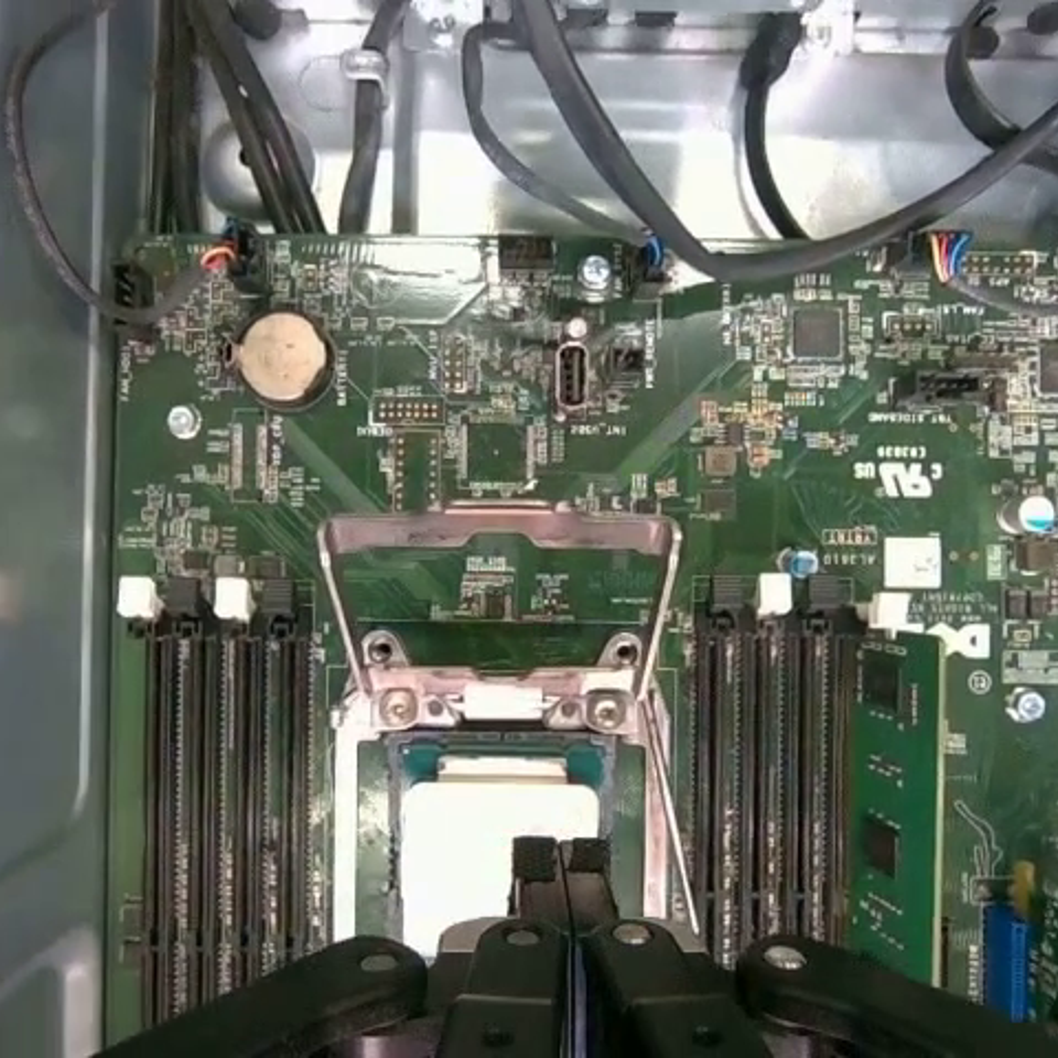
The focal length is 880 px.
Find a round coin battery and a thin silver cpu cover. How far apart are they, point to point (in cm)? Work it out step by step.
Round coin battery: pixel (278, 355), depth ≈ 19.5 cm
Thin silver cpu cover: pixel (571, 532), depth ≈ 20.0 cm
Gap in the image plane ≈ 7.7 cm
Depth gap = 20.0 - 19.5 = 0.5 cm
Distance = √(gap in the image plane² + depth gap²) = √(7.7² + 0.5²) = 7.7 cm
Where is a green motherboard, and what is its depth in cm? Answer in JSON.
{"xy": [538, 441], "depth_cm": 20.1}
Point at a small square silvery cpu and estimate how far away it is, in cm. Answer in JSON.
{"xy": [474, 847], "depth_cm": 19.0}
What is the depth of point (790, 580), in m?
0.191
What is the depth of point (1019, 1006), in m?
0.189
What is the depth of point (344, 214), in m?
0.215
